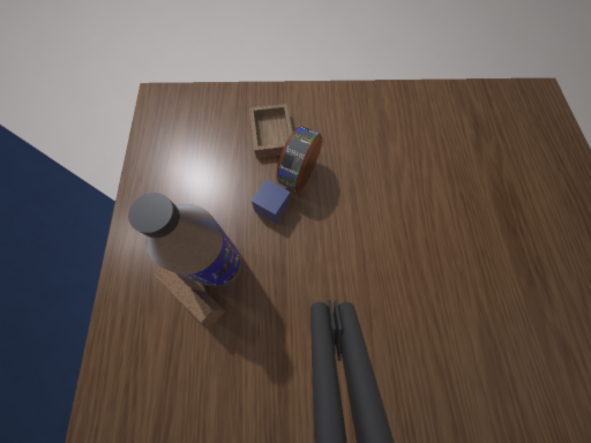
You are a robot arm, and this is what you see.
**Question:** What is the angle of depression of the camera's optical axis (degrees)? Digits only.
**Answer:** 70

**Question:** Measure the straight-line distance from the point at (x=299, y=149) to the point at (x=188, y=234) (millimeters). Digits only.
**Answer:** 180

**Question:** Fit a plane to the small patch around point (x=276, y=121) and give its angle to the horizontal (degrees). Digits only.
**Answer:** 1

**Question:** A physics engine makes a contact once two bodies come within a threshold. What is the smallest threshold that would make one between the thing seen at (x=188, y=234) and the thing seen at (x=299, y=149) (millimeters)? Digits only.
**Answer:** 102

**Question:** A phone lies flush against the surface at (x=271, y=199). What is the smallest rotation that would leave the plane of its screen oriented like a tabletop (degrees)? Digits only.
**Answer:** 0

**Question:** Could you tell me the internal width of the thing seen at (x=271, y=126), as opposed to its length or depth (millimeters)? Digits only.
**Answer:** 50

